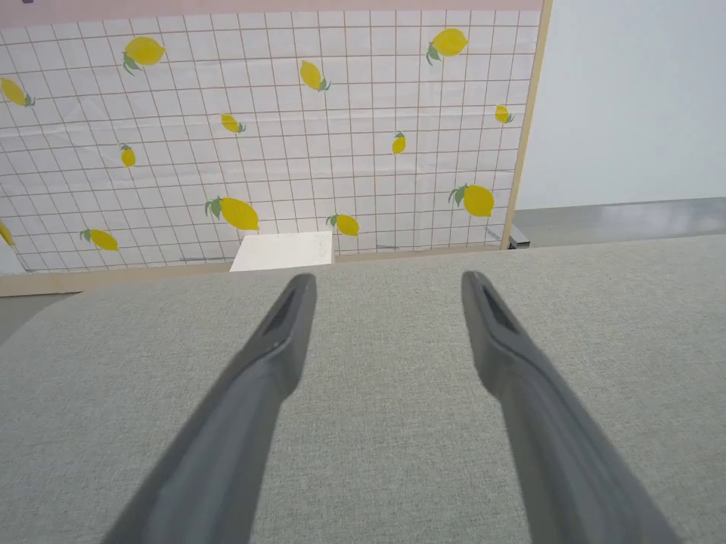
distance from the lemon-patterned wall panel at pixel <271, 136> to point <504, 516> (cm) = 78.4
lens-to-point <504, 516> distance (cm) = 20.2
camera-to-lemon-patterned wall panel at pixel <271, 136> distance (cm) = 79.5
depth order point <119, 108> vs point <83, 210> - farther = point <83, 210>
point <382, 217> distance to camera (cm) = 92.7
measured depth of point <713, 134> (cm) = 104.9
